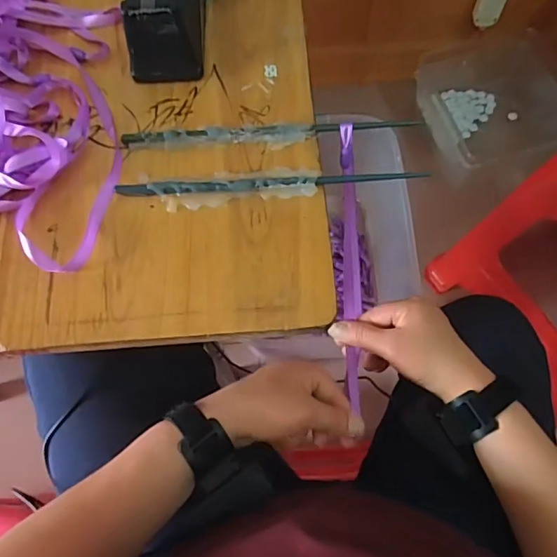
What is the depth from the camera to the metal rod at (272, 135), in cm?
39.2
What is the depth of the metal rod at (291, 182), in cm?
37.7
